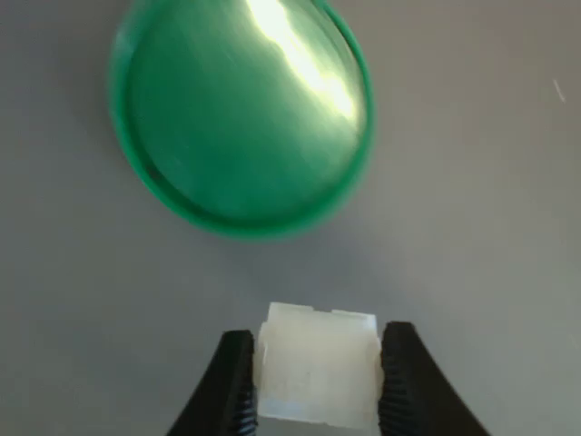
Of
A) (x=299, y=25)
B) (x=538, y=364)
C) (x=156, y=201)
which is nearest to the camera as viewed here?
(x=299, y=25)

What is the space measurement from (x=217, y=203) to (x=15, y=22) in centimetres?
8.6

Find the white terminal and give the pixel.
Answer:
[318,368]

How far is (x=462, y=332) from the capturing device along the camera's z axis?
22.0cm

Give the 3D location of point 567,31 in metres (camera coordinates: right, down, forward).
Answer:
(0.089, -0.060, 0.179)

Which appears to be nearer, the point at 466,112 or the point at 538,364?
the point at 466,112

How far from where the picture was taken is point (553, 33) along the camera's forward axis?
0.18 m

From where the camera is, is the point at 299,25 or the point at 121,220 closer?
the point at 299,25

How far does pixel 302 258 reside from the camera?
209mm

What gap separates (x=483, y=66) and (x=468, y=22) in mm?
15

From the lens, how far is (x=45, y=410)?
0.764ft

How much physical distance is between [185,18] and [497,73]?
103 millimetres

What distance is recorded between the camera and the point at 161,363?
225mm

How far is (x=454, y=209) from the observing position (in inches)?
7.92

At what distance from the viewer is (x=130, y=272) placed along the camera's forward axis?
0.21 m

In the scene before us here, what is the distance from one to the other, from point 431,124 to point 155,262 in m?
0.11

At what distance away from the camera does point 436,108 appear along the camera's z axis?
0.19 metres

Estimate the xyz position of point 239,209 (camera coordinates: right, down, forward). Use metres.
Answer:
(-0.019, -0.003, 0.200)
